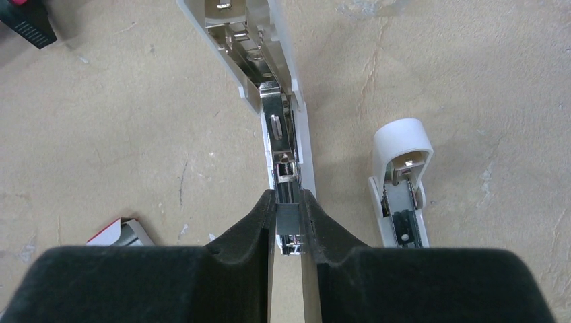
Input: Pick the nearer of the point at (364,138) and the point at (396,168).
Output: the point at (396,168)
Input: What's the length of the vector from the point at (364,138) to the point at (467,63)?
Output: about 7.6 cm
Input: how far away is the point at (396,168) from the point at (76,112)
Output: about 22.1 cm
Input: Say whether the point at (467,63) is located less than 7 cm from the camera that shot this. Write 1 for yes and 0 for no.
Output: 0
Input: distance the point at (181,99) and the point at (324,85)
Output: about 9.7 cm
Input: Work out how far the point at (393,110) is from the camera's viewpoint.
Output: about 18.4 cm
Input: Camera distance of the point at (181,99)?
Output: about 19.9 cm
